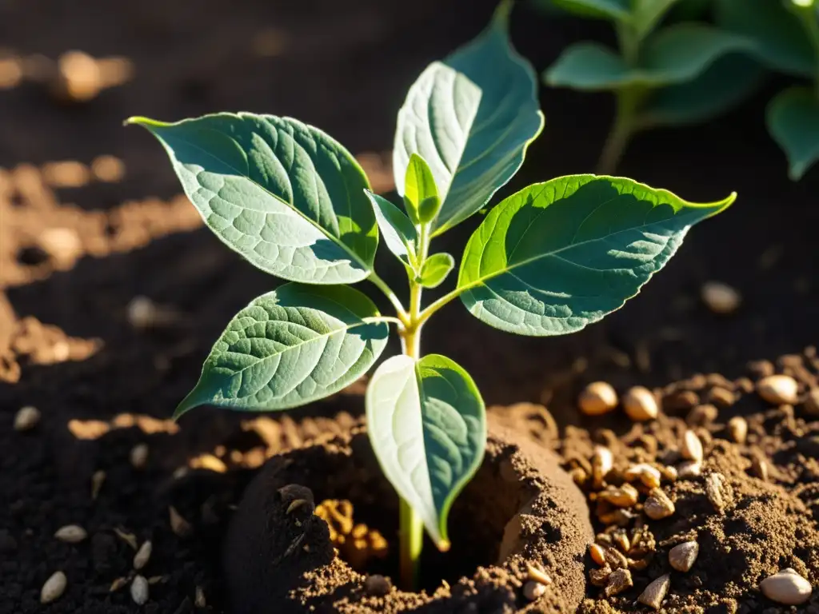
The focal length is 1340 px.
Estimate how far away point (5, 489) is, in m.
0.322
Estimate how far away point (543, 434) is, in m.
0.337
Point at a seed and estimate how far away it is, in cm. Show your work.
Position in the image: (786, 588)
Edge pixels: (759, 584), (812, 591)
Apparent span = sqrt((812 - 759)^2 + (591 - 584)^2) = 53 px
True span ≈ 1.1 cm
Depth = focal length * true span / apparent span = 1340 * 1.1 / 53 = 27.8 cm
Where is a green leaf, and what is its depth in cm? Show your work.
Position in the image: (571, 251)
Edge pixels: (461, 296), (733, 195)
Apparent span = sqrt((733 - 461)^2 + (296 - 195)^2) = 290 px
True span ≈ 5.9 cm
Depth = focal length * true span / apparent span = 1340 * 5.9 / 290 = 27.3 cm
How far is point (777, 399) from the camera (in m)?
0.339
